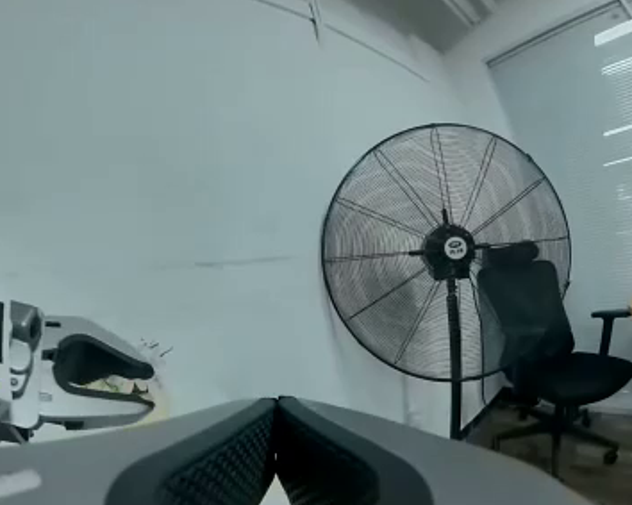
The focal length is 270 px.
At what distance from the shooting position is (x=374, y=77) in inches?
47.09

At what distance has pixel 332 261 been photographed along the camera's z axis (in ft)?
2.734

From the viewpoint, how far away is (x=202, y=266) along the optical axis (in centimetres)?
62.9

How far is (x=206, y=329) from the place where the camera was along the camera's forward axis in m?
0.606

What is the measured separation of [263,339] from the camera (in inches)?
27.11

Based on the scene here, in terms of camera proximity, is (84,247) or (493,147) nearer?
(84,247)

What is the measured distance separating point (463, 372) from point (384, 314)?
315 millimetres

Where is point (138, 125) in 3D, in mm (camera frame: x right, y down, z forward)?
(-447, -338, 578)

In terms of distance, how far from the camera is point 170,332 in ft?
1.821

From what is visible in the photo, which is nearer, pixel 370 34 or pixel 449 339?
pixel 449 339

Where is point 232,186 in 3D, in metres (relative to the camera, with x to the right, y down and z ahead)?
(-0.224, -0.184, 0.709)

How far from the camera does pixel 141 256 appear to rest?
1.793 ft

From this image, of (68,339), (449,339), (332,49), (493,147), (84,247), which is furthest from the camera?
(332,49)

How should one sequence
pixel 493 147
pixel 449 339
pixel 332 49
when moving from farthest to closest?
pixel 332 49 → pixel 449 339 → pixel 493 147

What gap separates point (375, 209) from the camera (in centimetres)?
84.7

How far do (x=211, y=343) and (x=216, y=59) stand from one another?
2.828 ft

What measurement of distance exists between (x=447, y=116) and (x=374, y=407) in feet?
5.557

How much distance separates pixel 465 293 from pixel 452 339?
0.155m

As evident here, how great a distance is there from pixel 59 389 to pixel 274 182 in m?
0.724

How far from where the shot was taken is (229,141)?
28.40 inches

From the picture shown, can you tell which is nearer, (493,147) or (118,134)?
(118,134)

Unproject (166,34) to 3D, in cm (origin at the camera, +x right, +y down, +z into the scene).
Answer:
(-44.2, -69.9, 64.7)

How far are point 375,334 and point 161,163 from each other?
30.48 inches
